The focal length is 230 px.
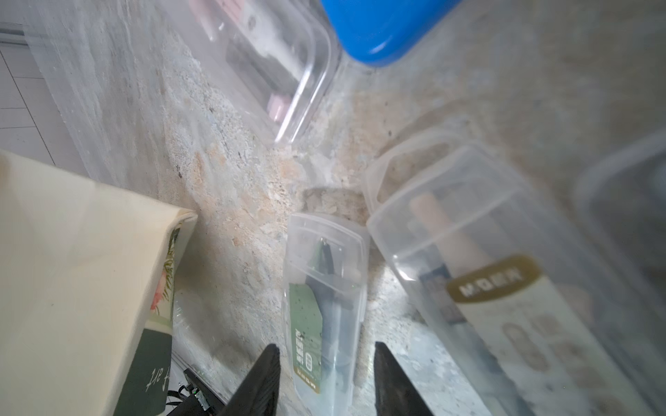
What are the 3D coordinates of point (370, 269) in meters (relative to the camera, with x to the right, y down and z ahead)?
(0.021, 0.021, 0.106)

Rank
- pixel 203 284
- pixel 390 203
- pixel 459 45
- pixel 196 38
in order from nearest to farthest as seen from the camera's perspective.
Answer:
pixel 459 45, pixel 390 203, pixel 196 38, pixel 203 284

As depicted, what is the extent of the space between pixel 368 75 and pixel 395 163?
0.029 m

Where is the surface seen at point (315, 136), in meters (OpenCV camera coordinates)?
(-0.004, -0.034, 0.101)

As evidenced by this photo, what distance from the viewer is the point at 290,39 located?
0.303 ft

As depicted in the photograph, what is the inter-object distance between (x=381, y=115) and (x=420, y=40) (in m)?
0.021

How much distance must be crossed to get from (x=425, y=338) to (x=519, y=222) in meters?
0.058

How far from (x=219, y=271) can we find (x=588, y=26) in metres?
0.248

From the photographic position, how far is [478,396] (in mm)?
90

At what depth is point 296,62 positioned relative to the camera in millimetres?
94

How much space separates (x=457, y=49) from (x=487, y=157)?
0.093 ft

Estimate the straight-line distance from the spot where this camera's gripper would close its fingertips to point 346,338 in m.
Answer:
0.037

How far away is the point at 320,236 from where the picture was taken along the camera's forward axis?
0.118 meters

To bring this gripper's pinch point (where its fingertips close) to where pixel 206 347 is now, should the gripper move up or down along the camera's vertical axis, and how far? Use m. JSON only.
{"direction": "down", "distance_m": 0.132}

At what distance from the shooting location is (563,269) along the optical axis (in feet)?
0.204

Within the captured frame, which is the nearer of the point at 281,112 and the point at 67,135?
the point at 281,112

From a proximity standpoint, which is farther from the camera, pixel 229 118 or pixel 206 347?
pixel 206 347

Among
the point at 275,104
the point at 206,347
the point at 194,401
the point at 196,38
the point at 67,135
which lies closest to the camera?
the point at 275,104

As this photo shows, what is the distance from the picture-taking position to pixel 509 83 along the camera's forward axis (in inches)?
2.28

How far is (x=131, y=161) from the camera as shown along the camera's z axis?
0.294 m

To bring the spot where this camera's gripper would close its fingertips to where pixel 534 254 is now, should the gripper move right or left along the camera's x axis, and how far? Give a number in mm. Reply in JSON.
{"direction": "right", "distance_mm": 59}

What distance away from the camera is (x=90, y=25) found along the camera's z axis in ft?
0.762

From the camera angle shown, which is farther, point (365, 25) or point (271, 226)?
point (271, 226)

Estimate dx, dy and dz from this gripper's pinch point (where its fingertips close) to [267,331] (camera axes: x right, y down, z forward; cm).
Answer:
(-4.8, 3.9, 10.3)

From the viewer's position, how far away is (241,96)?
0.123m

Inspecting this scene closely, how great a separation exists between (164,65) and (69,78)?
0.372m

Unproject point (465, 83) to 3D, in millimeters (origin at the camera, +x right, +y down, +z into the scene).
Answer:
(39, -34, 63)
